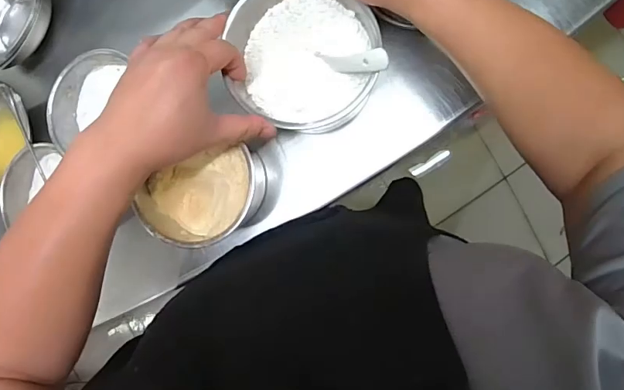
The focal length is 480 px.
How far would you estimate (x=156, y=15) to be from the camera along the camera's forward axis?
1.719ft

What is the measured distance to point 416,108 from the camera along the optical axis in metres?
0.57

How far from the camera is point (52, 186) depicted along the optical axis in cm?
29.5

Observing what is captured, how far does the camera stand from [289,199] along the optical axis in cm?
50.6

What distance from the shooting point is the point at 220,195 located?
451 mm

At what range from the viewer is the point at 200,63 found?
0.34 metres
